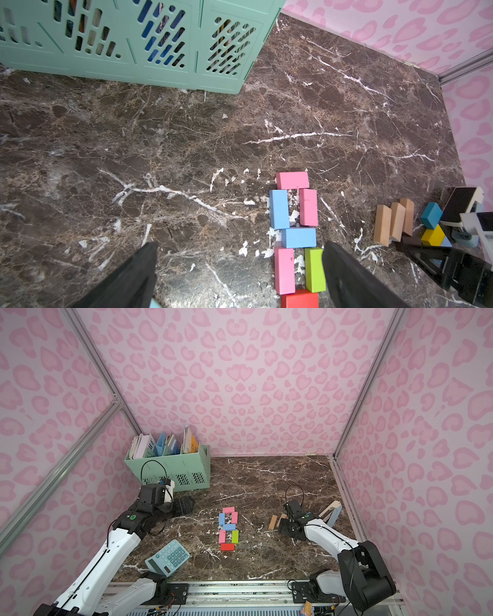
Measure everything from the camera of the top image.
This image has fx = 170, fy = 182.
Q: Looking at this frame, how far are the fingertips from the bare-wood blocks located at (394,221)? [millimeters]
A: 437 mm
